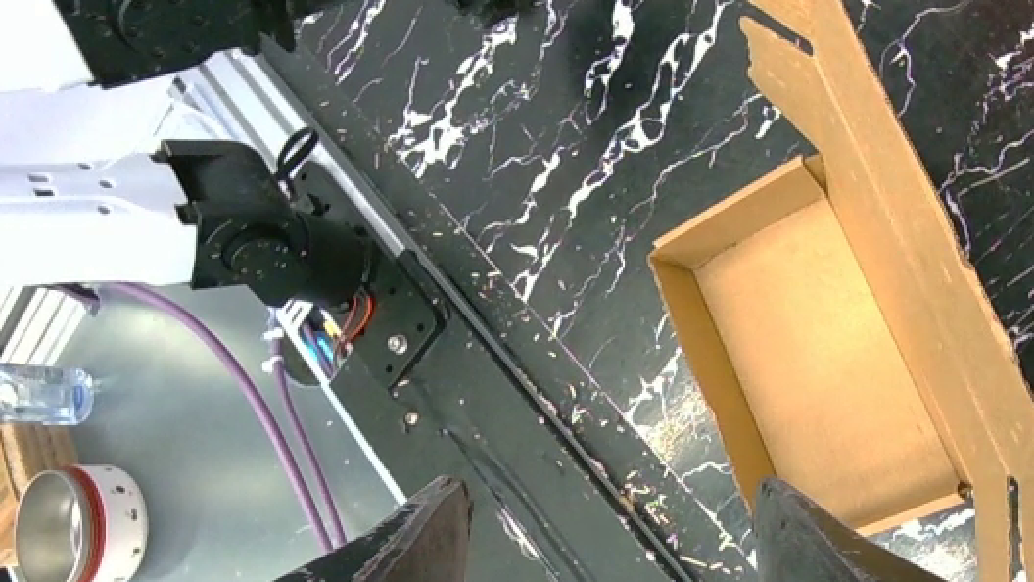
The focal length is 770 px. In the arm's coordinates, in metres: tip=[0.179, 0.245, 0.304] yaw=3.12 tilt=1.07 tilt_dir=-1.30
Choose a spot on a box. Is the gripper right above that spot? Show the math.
Box: at (846, 347)
Going straight down, the gripper lands at: (877, 494)
Offset right in the image ~ -0.012 m
Offset up in the image ~ 0.079 m
Image right, in the arm's axes = (cos(yaw), sin(yaw)) = (cos(3.12), sin(3.12)) = (-1.000, 0.022)
Image up, in the arm's axes = (-sin(yaw), cos(yaw)) = (-0.022, -1.000)
Move = offset right * image right + offset up * image up = -0.012 * (-1.000, 0.022) + 0.079 * (-0.022, -1.000) = (0.010, -0.079) m
Target = tip + move = (0.179, 0.245) + (0.010, -0.079) = (0.189, 0.166) m
Length of the move = sqrt(0.010**2 + (-0.079)**2) = 0.080 m
Lined up (within 0.02 m)? 0.080 >= 0.02, so no
